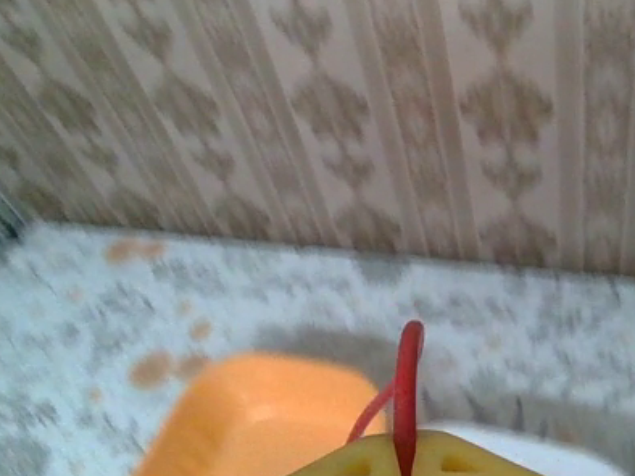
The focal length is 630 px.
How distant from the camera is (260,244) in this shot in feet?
2.173

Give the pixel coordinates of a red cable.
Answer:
(405,359)

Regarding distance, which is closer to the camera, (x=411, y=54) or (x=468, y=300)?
(x=411, y=54)

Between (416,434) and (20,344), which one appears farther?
(20,344)

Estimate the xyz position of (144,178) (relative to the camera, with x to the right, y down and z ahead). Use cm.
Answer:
(-17.7, -6.2, 67.7)

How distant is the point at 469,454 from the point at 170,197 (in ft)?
2.071

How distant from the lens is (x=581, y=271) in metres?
0.531

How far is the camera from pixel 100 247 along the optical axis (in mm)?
731

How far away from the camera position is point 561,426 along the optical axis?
43.3 cm

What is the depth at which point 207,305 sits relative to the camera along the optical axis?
0.620 metres

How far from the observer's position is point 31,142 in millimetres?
706

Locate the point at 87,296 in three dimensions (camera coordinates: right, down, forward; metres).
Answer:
(-0.234, 0.060, 0.681)

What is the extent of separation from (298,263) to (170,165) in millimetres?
161

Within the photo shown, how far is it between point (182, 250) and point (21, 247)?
0.714 feet

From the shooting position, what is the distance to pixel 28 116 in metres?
0.672

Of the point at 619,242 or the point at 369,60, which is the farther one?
the point at 619,242

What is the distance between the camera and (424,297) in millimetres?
549

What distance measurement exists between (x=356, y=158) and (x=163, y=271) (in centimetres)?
25.5
